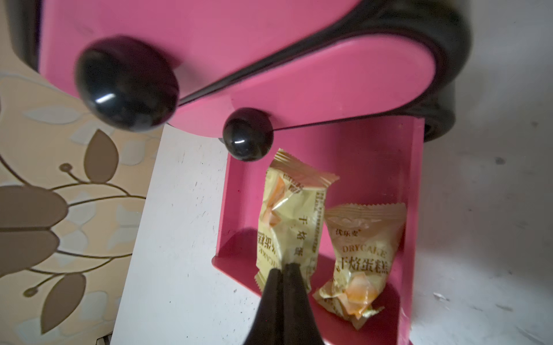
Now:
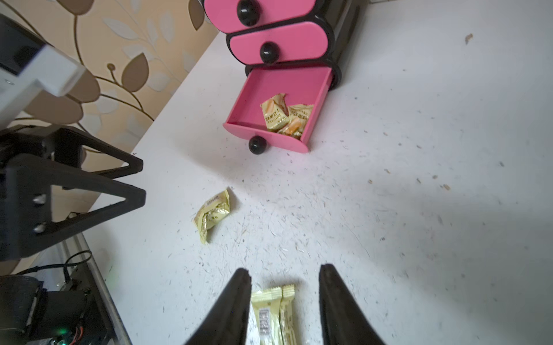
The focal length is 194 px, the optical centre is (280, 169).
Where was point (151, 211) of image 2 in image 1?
out of view
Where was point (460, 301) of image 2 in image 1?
out of view
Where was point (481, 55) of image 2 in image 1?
out of view
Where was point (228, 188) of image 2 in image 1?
out of view
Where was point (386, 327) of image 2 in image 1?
out of view
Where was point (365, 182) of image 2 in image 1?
out of view
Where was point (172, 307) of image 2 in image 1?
out of view
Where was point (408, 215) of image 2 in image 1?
out of view
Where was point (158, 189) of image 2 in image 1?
[167, 330]
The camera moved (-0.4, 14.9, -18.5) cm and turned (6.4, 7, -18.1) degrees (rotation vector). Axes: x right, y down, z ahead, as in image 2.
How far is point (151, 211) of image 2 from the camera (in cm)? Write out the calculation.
Match in image 1: out of view, so can't triangulate
Depth ≈ 40.7 cm
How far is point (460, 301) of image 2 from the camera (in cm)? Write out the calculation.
Match in image 1: out of view, so can't triangulate
Depth ≈ 17.8 cm
